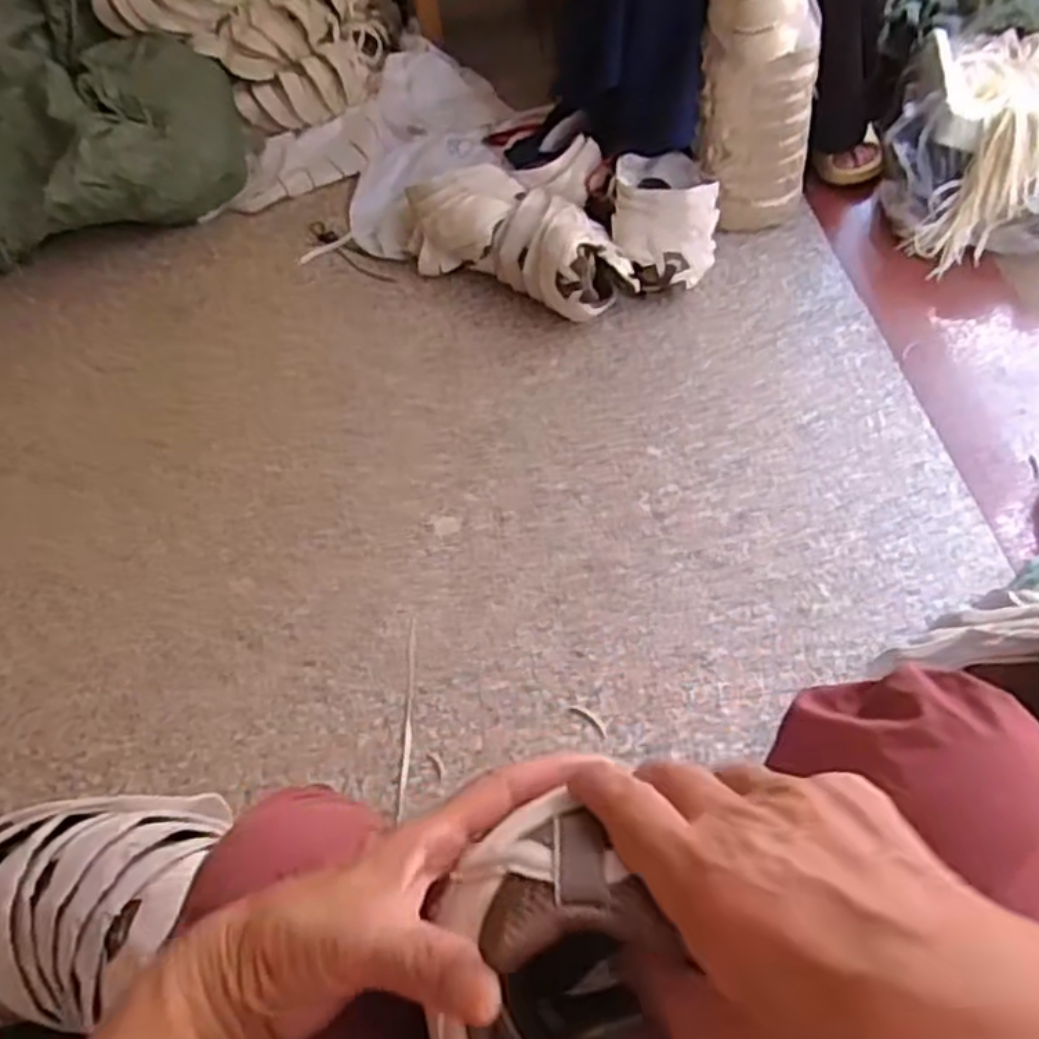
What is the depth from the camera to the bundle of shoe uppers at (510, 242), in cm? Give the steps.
Edge pixels: (407, 203), (635, 276)
Physical size across the view: about 36.7 cm
Size in pixels = sqrt((635 - 407)^2 + (276 - 203)^2) = 239 px
Focal length: about 850 px
Depth = focal length * physical size / size in pixels = 850 * 36.7 / 239 = 130.5 cm
